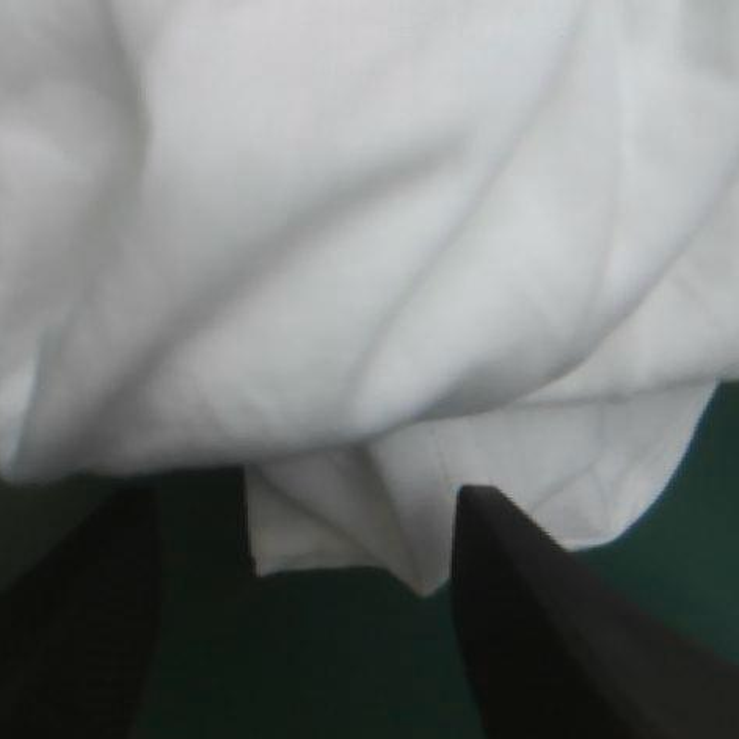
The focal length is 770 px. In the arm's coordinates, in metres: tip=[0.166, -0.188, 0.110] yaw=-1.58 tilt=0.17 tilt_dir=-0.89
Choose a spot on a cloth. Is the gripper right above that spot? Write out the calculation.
Cloth: pixel (331, 278)
Going straight down, the gripper lands at: (297, 479)
Error right in the image ≈ 0.001 m
Error up in the image ≈ 0.044 m
Image right, in the arm's axes = (cos(yaw), sin(yaw)) = (cos(-1.58), sin(-1.58)) = (-0.009, -1.000)
Image up, in the arm's axes = (-sin(yaw), cos(yaw)) = (1.000, -0.009)
Move = error right × image right + error up × image up = 0.001 × (-0.009, -1.000) + 0.044 × (1.000, -0.009) = (0.044, -0.001) m
New position = tip + move = (0.166, -0.188) + (0.044, -0.001) = (0.210, -0.189) m
Distance to move = √(0.044² + (-0.001)²) = 0.044 m
Lined up (within 0.02 m)? 0.044 ≥ 0.02, so no
